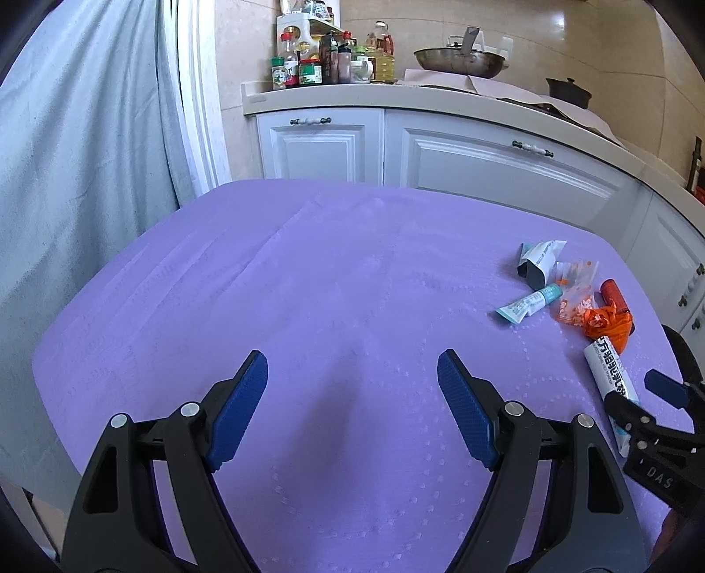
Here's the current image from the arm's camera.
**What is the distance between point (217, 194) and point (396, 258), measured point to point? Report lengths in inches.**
14.6

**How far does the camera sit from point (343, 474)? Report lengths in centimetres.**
12.3

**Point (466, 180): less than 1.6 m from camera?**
Yep

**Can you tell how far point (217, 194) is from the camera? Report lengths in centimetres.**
44.0

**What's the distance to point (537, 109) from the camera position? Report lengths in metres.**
0.462

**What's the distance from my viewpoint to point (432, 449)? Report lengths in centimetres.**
13.1

